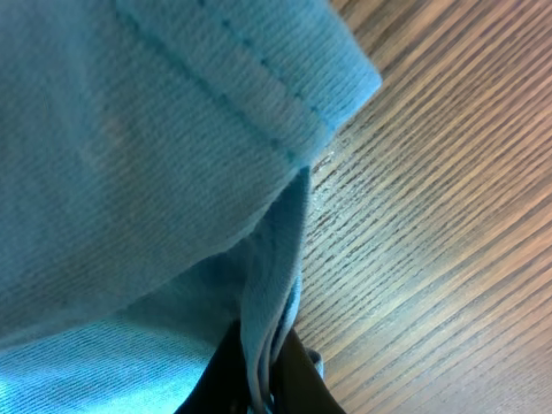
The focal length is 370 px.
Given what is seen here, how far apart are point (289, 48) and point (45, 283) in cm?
6.1

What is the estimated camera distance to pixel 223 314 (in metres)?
0.089

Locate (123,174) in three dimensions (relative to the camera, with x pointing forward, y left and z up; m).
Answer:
(0.063, 0.026, 0.006)

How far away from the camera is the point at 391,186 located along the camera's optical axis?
8.7 centimetres

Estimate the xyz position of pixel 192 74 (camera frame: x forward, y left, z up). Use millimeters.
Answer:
(59, 13, 21)

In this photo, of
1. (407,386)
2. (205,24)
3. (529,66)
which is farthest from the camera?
(407,386)

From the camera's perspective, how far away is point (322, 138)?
0.071m

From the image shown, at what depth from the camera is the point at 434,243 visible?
0.335 feet

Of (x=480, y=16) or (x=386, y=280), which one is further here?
(x=386, y=280)

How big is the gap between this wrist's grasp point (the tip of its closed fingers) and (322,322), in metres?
0.021

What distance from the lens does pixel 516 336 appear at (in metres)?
0.147

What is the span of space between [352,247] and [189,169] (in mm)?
47

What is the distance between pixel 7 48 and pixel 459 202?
0.099m

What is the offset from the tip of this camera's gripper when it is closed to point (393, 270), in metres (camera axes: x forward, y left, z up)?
(0.009, -0.036, 0.017)

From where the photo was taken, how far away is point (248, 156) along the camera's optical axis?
0.222 feet

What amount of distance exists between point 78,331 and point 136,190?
0.132ft

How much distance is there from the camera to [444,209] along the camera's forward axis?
9.6cm

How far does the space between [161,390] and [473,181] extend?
9.8 cm

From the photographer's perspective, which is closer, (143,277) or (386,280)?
(143,277)

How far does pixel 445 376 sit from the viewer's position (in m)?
0.148

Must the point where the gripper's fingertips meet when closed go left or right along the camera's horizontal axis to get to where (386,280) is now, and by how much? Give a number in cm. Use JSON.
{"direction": "right", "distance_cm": 3.5}

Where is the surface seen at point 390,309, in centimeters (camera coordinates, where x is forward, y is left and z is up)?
(11.3, -3.4, -3.1)

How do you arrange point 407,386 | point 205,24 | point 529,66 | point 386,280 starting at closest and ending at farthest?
1. point 205,24
2. point 529,66
3. point 386,280
4. point 407,386

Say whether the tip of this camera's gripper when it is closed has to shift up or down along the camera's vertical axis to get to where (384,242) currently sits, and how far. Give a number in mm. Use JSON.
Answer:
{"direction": "up", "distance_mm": 26}

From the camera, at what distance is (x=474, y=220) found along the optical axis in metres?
0.102

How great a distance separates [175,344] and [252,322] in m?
0.025

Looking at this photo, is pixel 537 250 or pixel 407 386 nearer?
pixel 537 250
